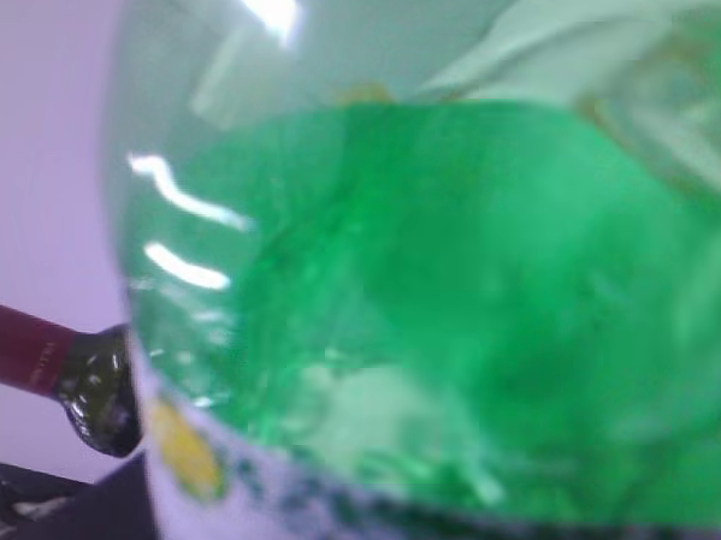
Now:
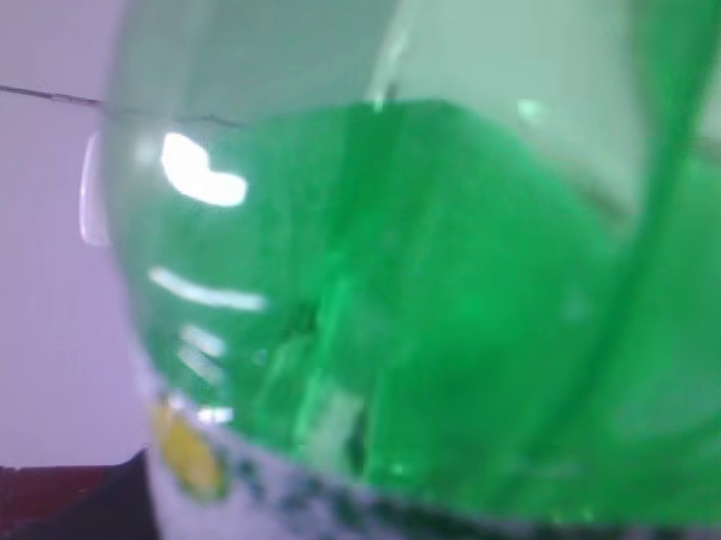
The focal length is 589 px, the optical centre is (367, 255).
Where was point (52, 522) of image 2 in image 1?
on the gripper
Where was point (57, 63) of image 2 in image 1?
out of view
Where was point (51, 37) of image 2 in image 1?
out of view
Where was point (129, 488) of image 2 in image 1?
on the gripper
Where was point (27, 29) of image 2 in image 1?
out of view
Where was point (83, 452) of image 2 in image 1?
out of view
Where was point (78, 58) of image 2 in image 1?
out of view
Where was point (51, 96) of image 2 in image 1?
out of view
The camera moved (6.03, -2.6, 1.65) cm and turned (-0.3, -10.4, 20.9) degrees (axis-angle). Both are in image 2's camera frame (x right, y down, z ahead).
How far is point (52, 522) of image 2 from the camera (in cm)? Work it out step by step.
Match in image 1: it moves with the camera, so can't triangulate
Depth by eye ≈ 6.7 cm
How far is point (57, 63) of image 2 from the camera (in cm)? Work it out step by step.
Match in image 1: out of view, so can't triangulate
Depth by eye ≈ 36.1 cm
